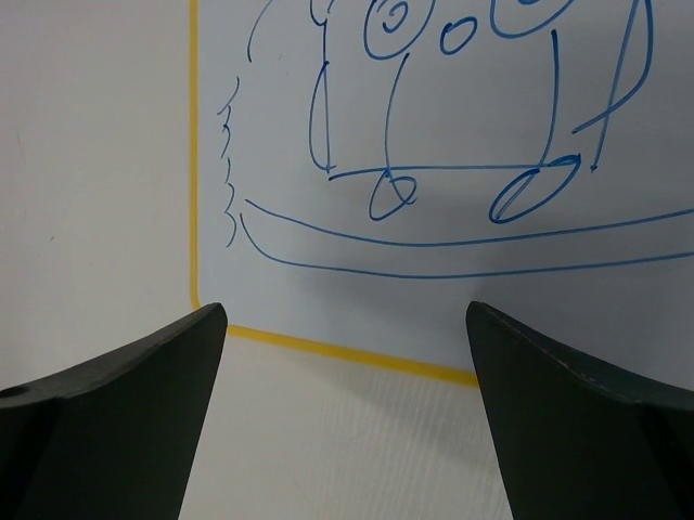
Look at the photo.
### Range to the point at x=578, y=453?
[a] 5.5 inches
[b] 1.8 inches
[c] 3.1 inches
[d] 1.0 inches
c

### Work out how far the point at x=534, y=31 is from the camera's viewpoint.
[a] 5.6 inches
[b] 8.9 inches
a

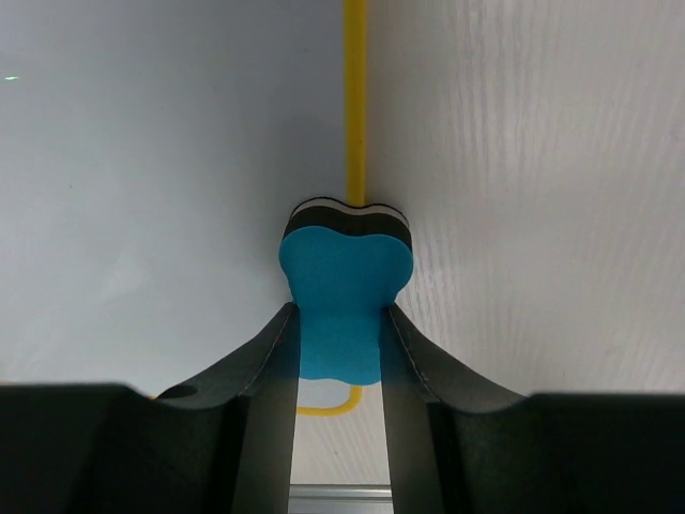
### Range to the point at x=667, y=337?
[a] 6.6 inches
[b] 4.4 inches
a

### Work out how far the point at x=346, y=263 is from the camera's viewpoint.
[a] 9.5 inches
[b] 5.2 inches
b

